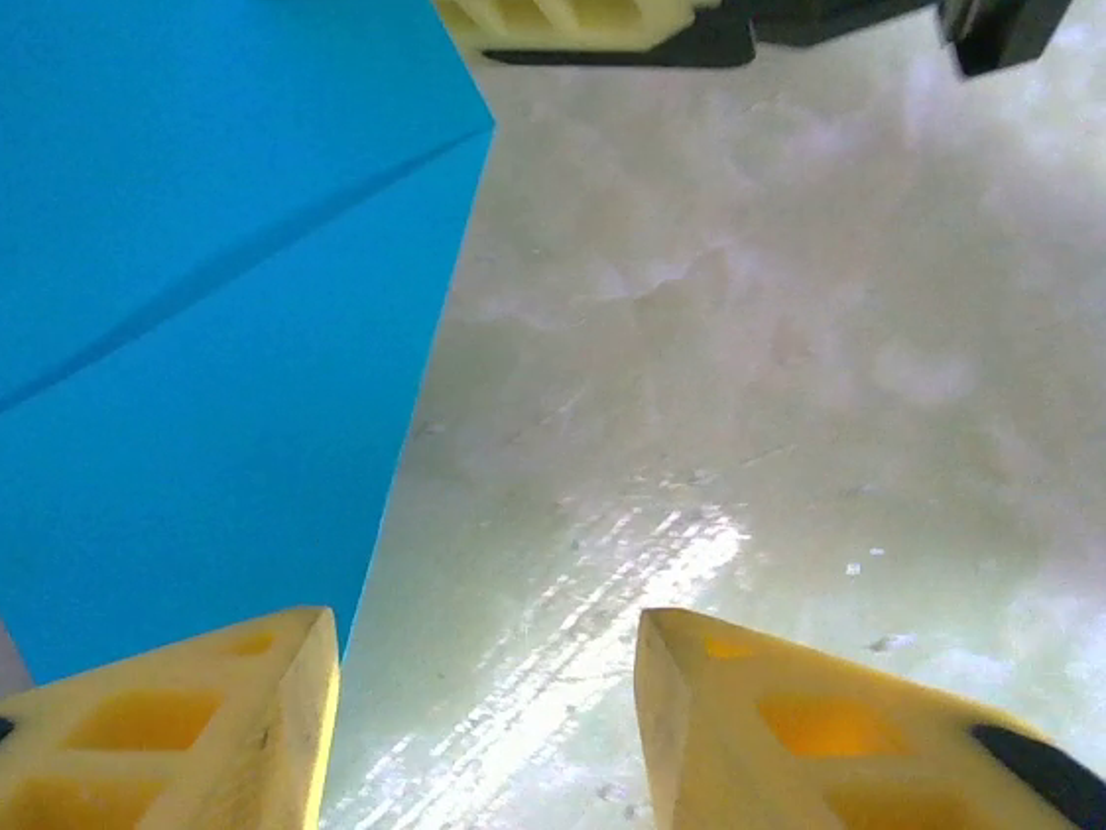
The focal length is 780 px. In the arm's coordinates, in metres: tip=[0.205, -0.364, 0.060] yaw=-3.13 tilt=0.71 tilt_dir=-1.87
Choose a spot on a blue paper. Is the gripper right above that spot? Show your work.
Blue paper: at (89, 117)
Where the gripper would land: (421, 560)
Error right in the image ≈ -0.057 m
Error up in the image ≈ 0.068 m
Image right, in the arm's axes = (cos(yaw), sin(yaw)) = (cos(-3.13), sin(-3.13)) = (-1.000, -0.012)
Image up, in the arm's axes = (-sin(yaw), cos(yaw)) = (0.012, -1.000)
Move = error right * image right + error up * image up = -0.057 * (-1.000, -0.012) + 0.068 * (0.012, -1.000) = (0.058, -0.067) m
New position = tip + move = (0.205, -0.364) + (0.058, -0.067) = (0.263, -0.431) m
Length of the move = sqrt(0.058^2 + (-0.067)^2) = 0.089 m
Lined up (within 0.02 m)? 0.089 >= 0.02, so no
